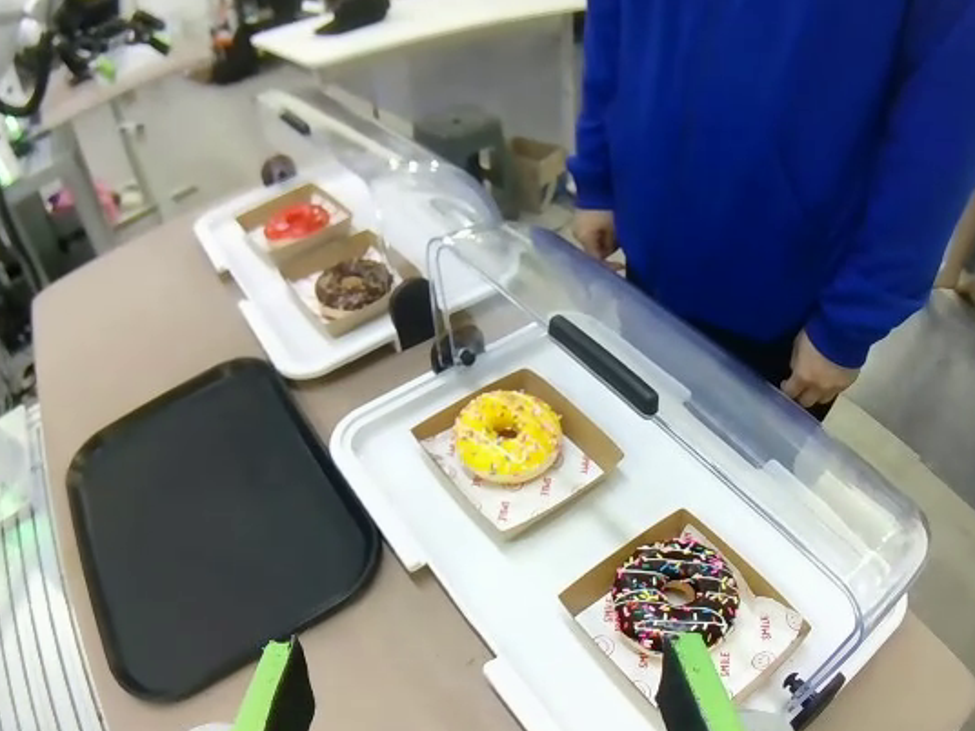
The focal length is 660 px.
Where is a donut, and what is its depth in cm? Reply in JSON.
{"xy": [684, 566], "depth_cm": 46.2}
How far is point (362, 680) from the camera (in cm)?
45.8
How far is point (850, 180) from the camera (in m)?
0.55
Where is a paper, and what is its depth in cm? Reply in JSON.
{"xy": [766, 631], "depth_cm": 44.4}
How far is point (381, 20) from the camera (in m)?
1.75
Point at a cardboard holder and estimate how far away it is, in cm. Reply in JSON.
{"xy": [581, 430], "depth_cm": 57.5}
